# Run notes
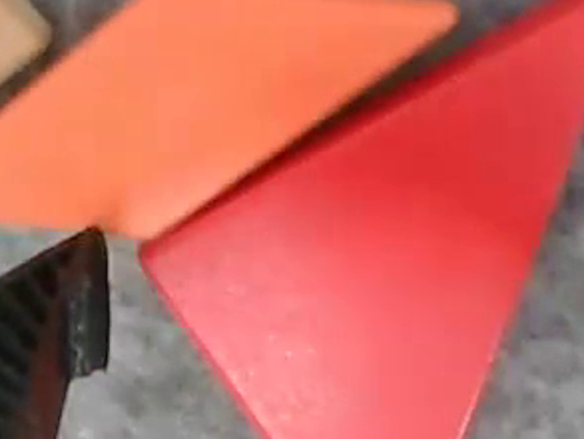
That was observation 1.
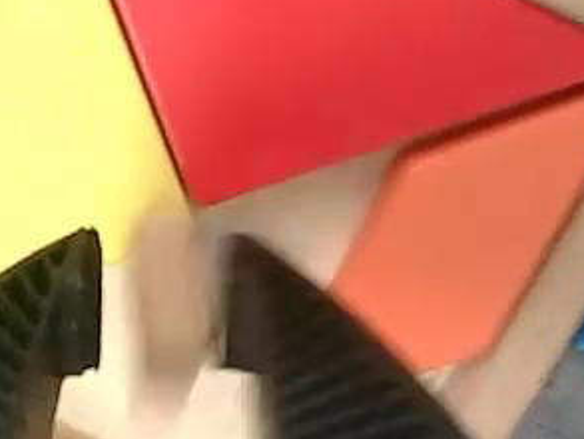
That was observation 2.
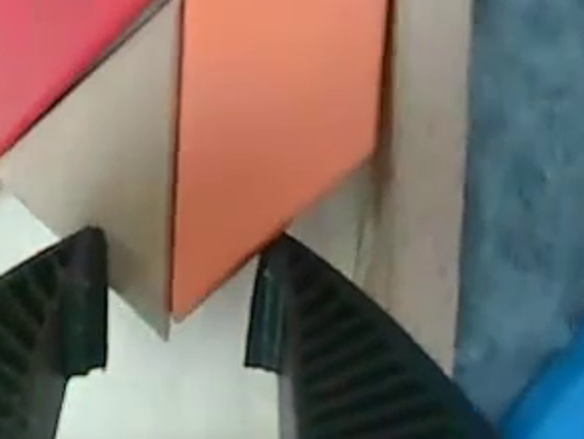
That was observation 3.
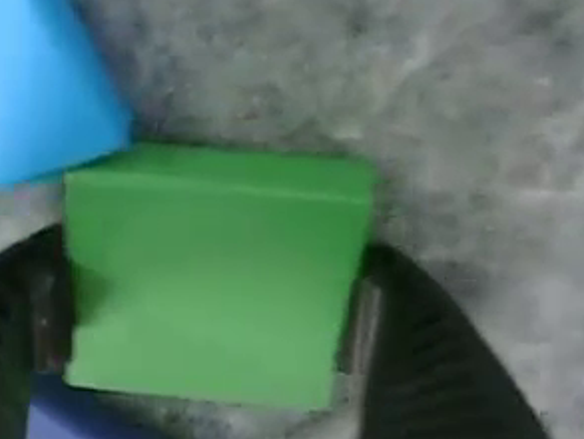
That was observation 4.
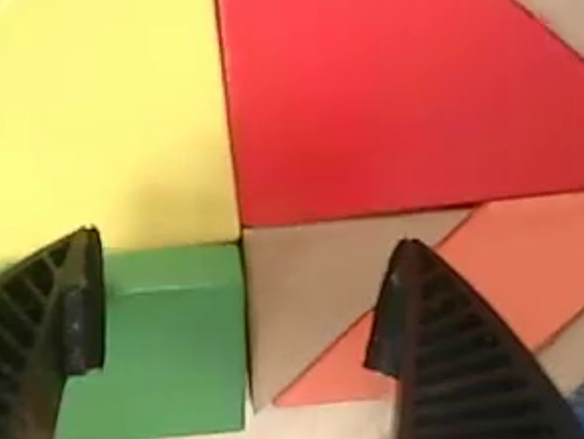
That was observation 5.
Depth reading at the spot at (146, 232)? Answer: 14.0 cm
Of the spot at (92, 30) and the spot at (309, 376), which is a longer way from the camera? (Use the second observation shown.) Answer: the spot at (92, 30)
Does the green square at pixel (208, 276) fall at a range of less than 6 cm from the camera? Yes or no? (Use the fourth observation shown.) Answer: no
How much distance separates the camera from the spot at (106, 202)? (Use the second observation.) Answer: 14.4 cm
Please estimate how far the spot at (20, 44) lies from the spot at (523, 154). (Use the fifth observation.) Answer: 7.7 cm
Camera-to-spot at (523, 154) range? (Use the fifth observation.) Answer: 14.2 cm
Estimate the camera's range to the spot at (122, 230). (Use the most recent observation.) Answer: 13.9 cm
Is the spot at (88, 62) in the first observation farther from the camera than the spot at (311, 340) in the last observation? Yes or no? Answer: no
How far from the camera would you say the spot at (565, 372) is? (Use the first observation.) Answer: 14.4 cm
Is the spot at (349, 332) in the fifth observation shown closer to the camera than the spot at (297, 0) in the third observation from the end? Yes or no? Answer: no
